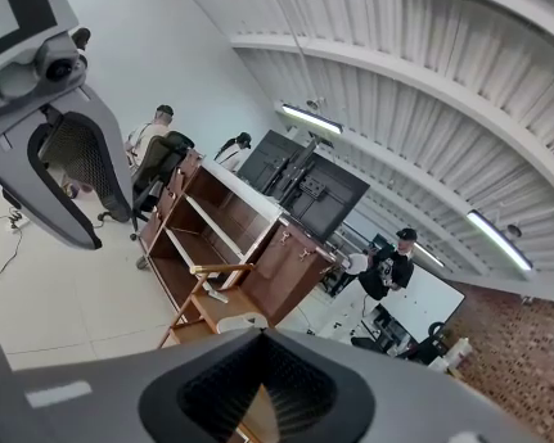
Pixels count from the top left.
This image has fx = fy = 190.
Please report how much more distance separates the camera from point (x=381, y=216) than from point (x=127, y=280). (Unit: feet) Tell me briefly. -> Relative to the camera, point (x=381, y=216) is deeper than point (x=127, y=280) by 11.8 feet.
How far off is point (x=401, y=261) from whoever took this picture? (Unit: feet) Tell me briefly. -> Point (x=401, y=261) sits 6.6 feet from the camera.
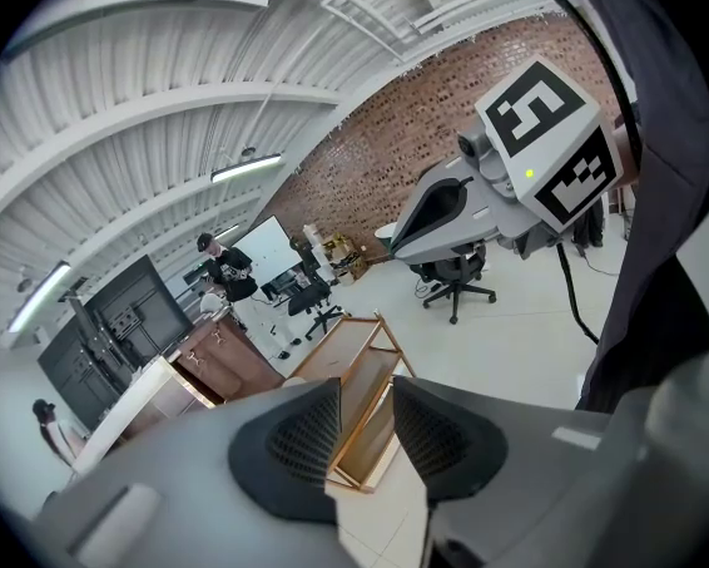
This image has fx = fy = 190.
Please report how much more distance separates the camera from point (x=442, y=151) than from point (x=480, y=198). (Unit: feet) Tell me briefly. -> Relative to the camera, point (x=442, y=151) is deeper than point (x=480, y=198) by 6.4 feet.
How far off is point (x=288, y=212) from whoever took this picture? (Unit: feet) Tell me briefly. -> Point (x=288, y=212) sits 14.4 feet from the camera.
